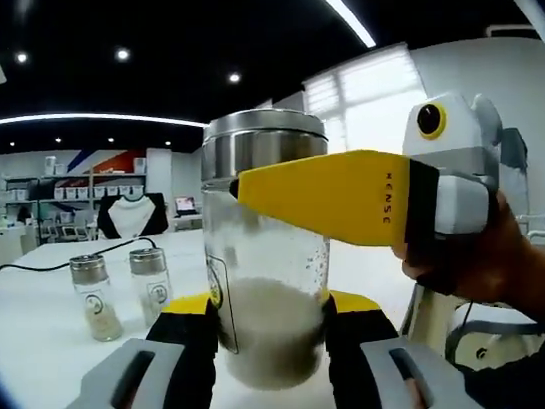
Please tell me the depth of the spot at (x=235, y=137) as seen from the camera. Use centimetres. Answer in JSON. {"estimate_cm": 7.0}
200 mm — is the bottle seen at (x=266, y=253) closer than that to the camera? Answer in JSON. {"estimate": true}
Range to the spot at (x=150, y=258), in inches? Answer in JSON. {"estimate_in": 7.4}
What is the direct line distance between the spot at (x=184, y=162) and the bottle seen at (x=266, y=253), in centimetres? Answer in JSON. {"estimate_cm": 583.7}
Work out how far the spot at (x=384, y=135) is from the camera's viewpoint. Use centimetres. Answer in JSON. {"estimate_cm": 202.5}
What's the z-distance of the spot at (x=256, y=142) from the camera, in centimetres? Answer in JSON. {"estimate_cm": 6.9}
